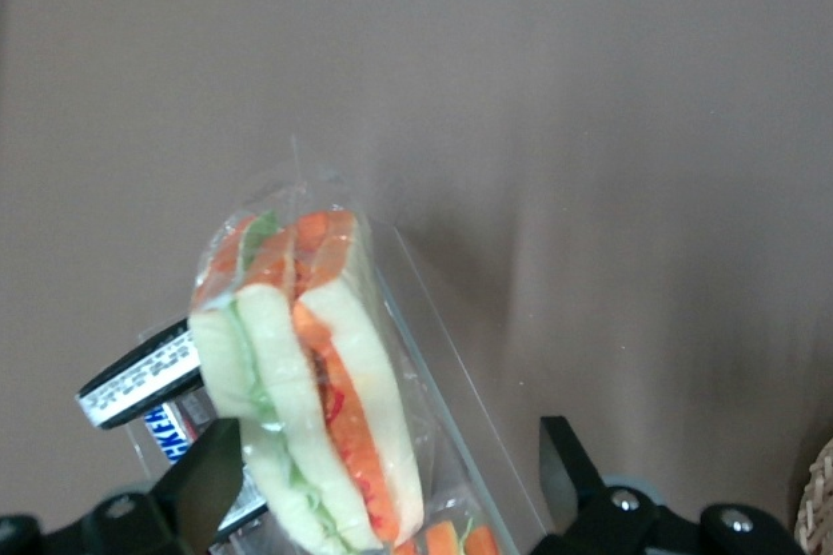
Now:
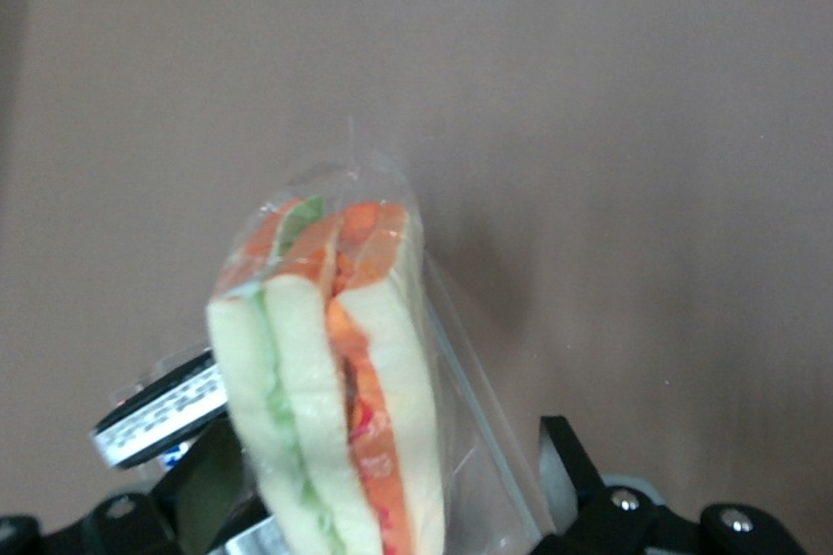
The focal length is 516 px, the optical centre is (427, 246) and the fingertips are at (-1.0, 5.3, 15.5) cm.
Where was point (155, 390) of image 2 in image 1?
[133, 357]
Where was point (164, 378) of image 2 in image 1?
[142, 346]
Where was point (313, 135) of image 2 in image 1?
[285, 127]
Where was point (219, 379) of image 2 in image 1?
[190, 347]
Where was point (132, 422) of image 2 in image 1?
[113, 386]
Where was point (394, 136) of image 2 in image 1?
[364, 128]
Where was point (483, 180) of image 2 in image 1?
[450, 167]
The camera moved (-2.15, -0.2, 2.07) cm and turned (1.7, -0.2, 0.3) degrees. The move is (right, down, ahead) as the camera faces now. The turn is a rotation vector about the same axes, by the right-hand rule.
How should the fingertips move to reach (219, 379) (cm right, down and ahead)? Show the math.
Match in image 1: (190, 347)
Lens distortion: small
Corrected for the turn = (190, 347) rotated by (-1.7, 0.2, -0.3) degrees = (191, 364)
Parallax in x = 191 − 219 = -28 px
Pixels from centre = 191 − 427 = -236 px
Depth = (focal length × move right − pixels from centre × move ahead) ÷ parallax = (516 × (-2.15) − (-236) × 2.07) ÷ (-28) = (-1109.4 − (-488.52)) ÷ (-28) = -620.88 ÷ (-28) = 22.2 cm
Right of the camera = (x − centre x) × depth ÷ focal length = (219 − 427) × 22.2 ÷ 516 = -8.9 cm
Down from the camera = (y − centre y) × depth ÷ focal length = (379 − 246) × 22.2 ÷ 516 = 5.7 cm
Offset = (right, down, depth) − fingertips = (-8.9, 5.7, 22.2) − (-1.0, 5.3, 15.5) = (-7.9, 0.4, 6.7) cm
Would the fingertips close on that exact spot? no
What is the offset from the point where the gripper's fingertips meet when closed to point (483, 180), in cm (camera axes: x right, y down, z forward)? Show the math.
Match in image 1: (450, 167)
Lens distortion: small
Corrected for the turn = (450, 167) rotated by (-1.7, 0.2, -0.3) degrees = (451, 182)
Parallax in x = 451 − 483 = -32 px
Pixels from centre = 451 − 427 = 24 px
Depth = (focal length × move right − pixels from centre × move ahead) ÷ parallax = (516 × (-2.15) − 24 × 2.07) ÷ (-32) = (-1109.4 − 49.68) ÷ (-32) = -1159.08 ÷ (-32) = 36.2 cm
Right of the camera = (x − centre x) × depth ÷ focal length = (483 − 427) × 36.2 ÷ 516 = 3.9 cm
Down from the camera = (y − centre y) × depth ÷ focal length = (180 − 246) × 36.2 ÷ 516 = -4.6 cm
Offset = (right, down, depth) − fingertips = (3.9, -4.6, 36.2) − (-1.0, 5.3, 15.5) = (4.9, -9.9, 20.7) cm
Would the fingertips close on that exact spot? no
